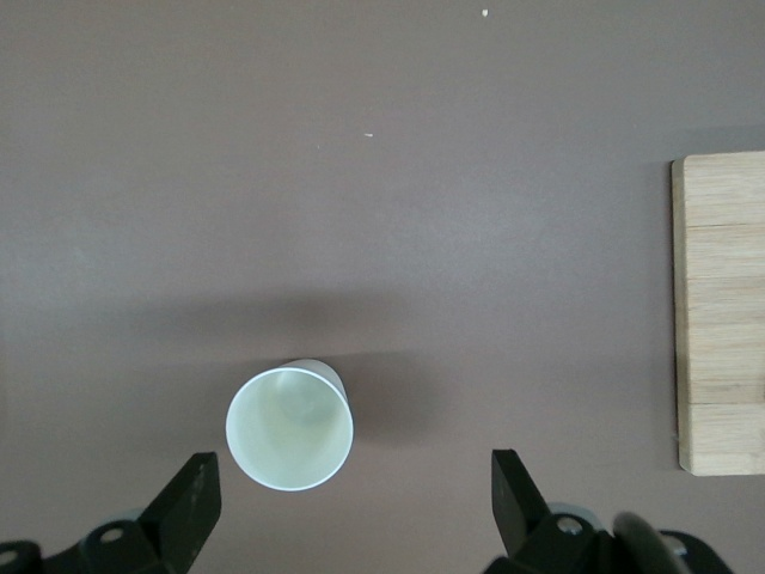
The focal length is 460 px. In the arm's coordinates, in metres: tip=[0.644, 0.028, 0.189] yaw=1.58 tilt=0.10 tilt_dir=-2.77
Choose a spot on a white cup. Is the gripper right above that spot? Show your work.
White cup: pixel (288, 421)
Going straight down, the gripper lands at: (378, 360)
Gap right in the picture: about -0.069 m
Gap up in the picture: about -0.044 m
Picture right, in the arm's axes = (cos(yaw), sin(yaw)) = (cos(1.58), sin(1.58)) = (-0.009, 1.000)
Picture up, in the arm's axes = (-sin(yaw), cos(yaw)) = (-1.000, -0.009)
Move = gap right * picture right + gap up * picture up = -0.069 * (-0.009, 1.000) + (-0.044) * (-1.000, -0.009) = (0.045, -0.069) m
Target = tip + move = (0.644, 0.028) + (0.045, -0.069) = (0.689, -0.041) m
Distance to move = sqrt(0.045^2 + (-0.069)^2) = 0.082 m
Lined up (within 0.02 m)? 0.082 >= 0.02, so no
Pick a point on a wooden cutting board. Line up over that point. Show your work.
Wooden cutting board: pixel (718, 190)
Going straight down, the gripper lands at: (378, 360)
Gap right in the picture: about 0.249 m
Gap up in the picture: about 0.124 m
Picture right, in the arm's axes = (cos(yaw), sin(yaw)) = (cos(1.58), sin(1.58)) = (-0.009, 1.000)
Picture up, in the arm's axes = (-sin(yaw), cos(yaw)) = (-1.000, -0.009)
Move = gap right * picture right + gap up * picture up = 0.249 * (-0.009, 1.000) + 0.124 * (-1.000, -0.009) = (-0.126, 0.248) m
Target = tip + move = (0.644, 0.028) + (-0.126, 0.248) = (0.518, 0.276) m
Distance to move = sqrt((-0.126)^2 + 0.248^2) = 0.278 m
Lined up to begin with (within 0.02 m)? 0.278 >= 0.02, so no
